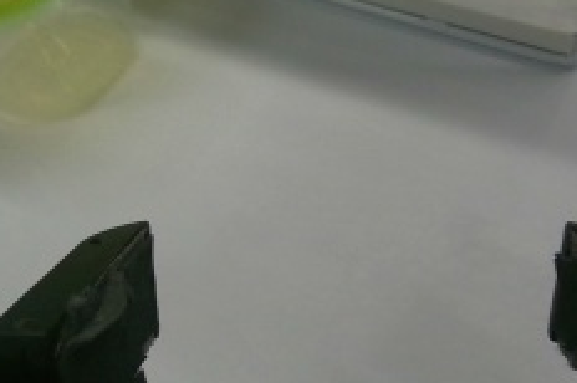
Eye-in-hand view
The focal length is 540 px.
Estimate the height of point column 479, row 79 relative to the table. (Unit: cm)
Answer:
0.0 centimetres
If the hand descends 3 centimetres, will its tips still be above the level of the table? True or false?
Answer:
true
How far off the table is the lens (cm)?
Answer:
16.3 centimetres
